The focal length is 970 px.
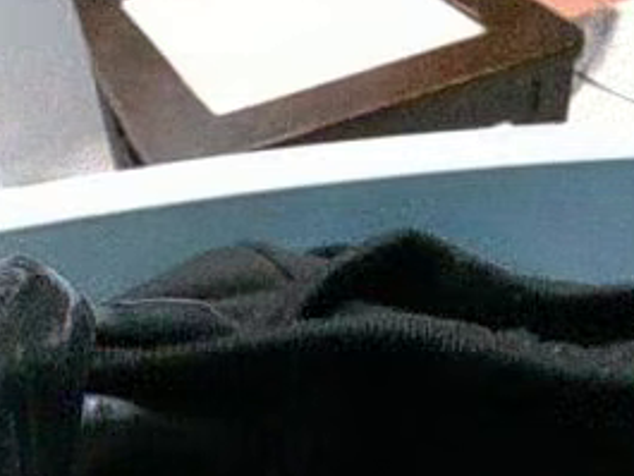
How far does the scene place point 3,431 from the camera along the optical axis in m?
0.075

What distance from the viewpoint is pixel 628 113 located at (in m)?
1.484

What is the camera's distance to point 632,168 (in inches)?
15.88

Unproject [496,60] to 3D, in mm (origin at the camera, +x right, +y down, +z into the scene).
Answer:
(161, -157, 877)

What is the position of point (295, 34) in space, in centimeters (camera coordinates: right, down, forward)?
(-2.0, -19.2, 93.7)

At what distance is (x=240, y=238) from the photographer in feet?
1.315

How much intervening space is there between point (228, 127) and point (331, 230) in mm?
441

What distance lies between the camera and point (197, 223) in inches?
15.60

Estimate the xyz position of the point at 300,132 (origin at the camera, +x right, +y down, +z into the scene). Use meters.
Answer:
(-0.013, -0.086, 0.814)

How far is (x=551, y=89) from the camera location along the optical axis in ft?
2.997

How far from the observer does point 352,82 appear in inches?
34.02

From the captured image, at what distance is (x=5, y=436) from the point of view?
0.248 feet

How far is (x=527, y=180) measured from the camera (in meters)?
0.402
